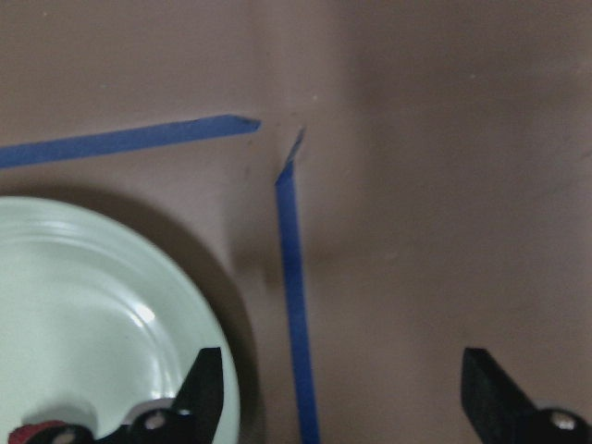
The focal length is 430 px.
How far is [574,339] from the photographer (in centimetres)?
22.9

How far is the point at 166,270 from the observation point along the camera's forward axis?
197 mm

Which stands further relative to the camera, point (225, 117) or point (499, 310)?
point (499, 310)

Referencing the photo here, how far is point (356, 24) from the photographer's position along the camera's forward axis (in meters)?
0.20

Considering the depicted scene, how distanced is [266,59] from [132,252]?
107mm

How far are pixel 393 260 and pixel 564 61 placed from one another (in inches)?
4.96

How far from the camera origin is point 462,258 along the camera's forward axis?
218mm

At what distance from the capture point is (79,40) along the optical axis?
19.4cm

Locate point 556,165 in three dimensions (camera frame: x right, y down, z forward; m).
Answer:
(0.125, -0.028, 0.214)

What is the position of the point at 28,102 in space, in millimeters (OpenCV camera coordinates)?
(-126, -55, 197)

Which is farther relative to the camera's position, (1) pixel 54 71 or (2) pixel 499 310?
(2) pixel 499 310

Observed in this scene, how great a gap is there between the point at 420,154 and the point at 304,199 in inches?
2.37

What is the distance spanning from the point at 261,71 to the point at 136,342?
143 millimetres

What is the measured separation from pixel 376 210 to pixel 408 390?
0.322ft

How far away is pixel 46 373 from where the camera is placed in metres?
0.21

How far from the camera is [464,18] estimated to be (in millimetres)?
201

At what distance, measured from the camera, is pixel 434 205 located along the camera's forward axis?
0.21m

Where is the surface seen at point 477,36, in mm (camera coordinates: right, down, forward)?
(81, -87, 202)

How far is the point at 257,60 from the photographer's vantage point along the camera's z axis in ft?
0.65

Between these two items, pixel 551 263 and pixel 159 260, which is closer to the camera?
pixel 159 260

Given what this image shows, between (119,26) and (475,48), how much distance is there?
164 mm
